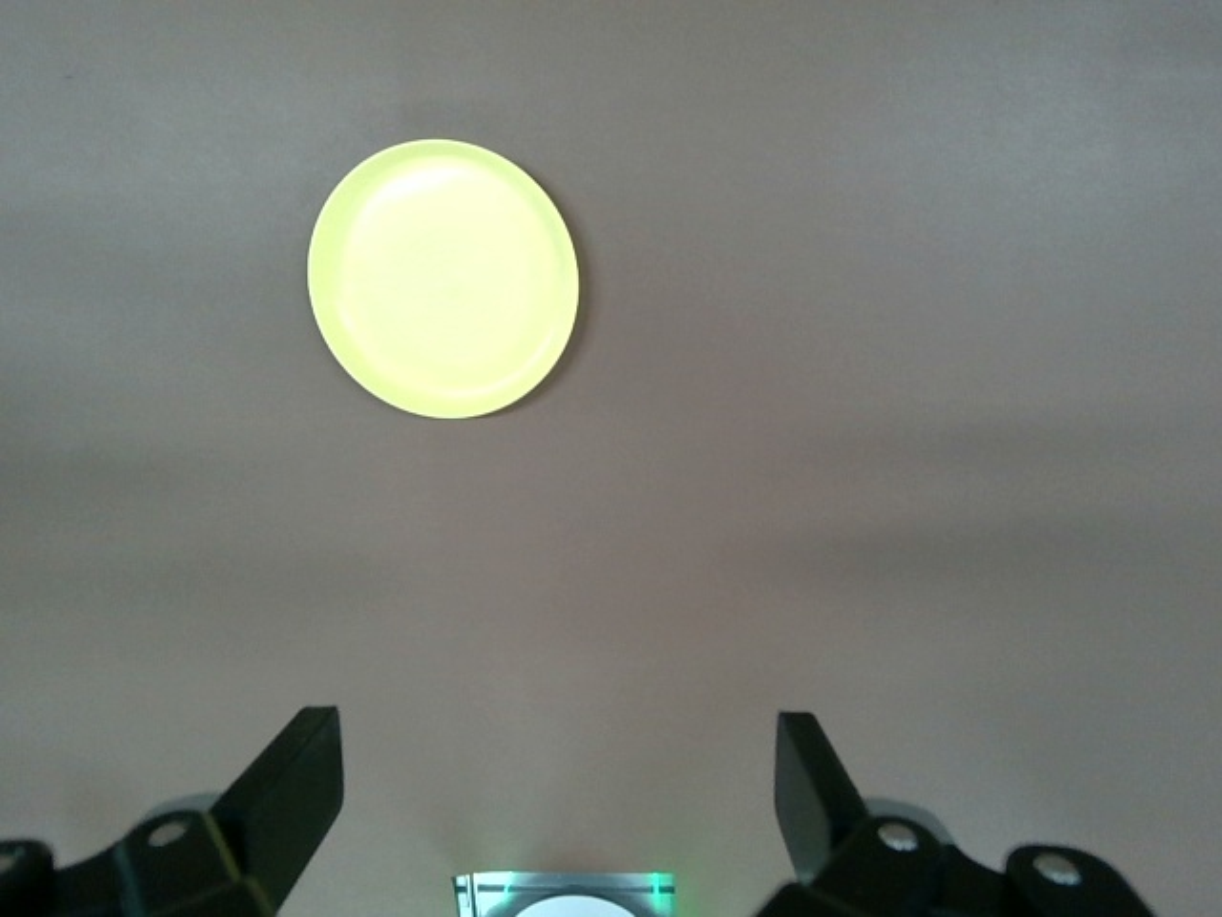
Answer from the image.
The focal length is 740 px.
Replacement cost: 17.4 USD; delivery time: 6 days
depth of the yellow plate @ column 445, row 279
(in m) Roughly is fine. 0.52m.
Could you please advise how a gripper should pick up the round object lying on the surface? Grasp it gently by the rim
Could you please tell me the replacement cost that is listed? 17.4 USD
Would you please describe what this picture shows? A round, pale yellow-green plate lies on a plain greyish surface, with two black gripper fingers and part of a shiny, greenish-lit object visible at the bottom edge.
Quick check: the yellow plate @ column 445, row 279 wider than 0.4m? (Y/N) N.
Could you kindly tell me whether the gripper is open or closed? It is open
